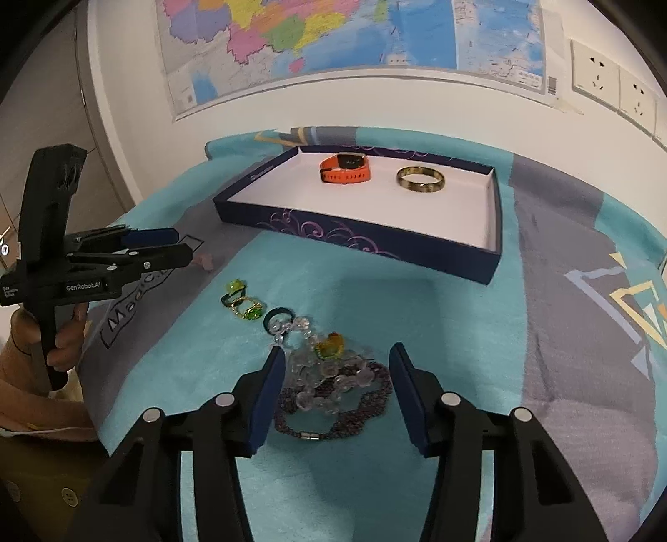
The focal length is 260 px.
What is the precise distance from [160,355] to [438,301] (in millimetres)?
214

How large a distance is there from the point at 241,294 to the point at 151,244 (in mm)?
114

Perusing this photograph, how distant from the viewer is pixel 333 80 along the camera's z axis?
1.084 feet

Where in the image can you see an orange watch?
(345,167)

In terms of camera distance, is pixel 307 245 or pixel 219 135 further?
pixel 219 135

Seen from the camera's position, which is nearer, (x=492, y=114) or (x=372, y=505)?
(x=372, y=505)

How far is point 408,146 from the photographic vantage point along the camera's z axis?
34.3 cm

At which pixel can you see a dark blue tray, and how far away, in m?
[375, 244], 0.200 m

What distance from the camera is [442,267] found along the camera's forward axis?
18.3 cm

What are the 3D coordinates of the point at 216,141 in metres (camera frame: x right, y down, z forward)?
(-0.307, -0.377, 0.524)

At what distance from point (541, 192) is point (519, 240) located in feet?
0.559

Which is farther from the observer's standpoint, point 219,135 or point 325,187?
point 219,135

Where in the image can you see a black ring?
(277,319)

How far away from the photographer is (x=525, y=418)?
57mm

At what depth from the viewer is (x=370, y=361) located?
0.141 m

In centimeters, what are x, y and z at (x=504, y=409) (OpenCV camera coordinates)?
(9.5, 6.8, 10.9)

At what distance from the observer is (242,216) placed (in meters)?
0.258

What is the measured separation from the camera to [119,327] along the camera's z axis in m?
0.182

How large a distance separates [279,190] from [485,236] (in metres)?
0.255

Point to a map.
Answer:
[333, 37]

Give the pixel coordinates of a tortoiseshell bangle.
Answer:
[420,179]

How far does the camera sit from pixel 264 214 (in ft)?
0.780
